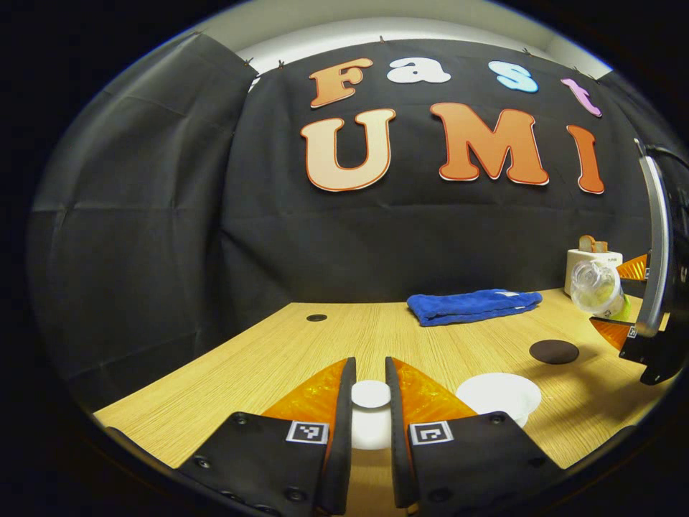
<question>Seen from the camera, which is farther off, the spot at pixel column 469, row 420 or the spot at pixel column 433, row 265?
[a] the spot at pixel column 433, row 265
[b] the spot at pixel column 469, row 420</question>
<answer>[a]</answer>
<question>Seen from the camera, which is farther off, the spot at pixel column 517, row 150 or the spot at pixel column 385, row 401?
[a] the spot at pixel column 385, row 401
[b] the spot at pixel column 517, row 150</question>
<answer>[b]</answer>
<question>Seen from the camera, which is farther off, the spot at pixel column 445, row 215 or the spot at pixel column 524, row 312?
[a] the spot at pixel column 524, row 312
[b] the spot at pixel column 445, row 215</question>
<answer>[b]</answer>
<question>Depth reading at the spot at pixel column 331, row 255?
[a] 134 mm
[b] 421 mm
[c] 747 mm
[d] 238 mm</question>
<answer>[c]</answer>
